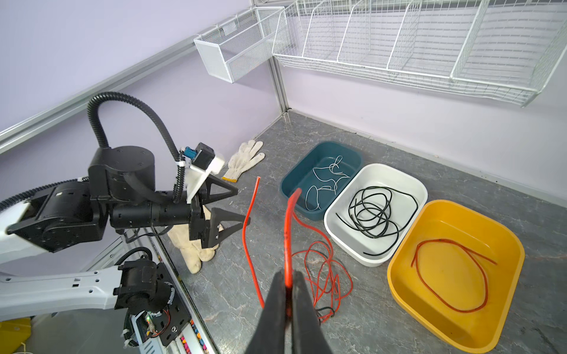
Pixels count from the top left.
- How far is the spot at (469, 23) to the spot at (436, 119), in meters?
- They're about 0.220 m apart.
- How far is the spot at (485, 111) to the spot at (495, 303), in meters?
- They're about 0.387 m apart.
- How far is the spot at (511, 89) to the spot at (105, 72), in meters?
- They're about 0.837 m apart.
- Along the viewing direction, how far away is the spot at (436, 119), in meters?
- Approximately 0.554 m.
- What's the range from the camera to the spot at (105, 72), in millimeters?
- Roughly 511 mm from the viewpoint.
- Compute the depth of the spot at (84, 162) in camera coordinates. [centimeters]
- About 54.4 cm from the camera.
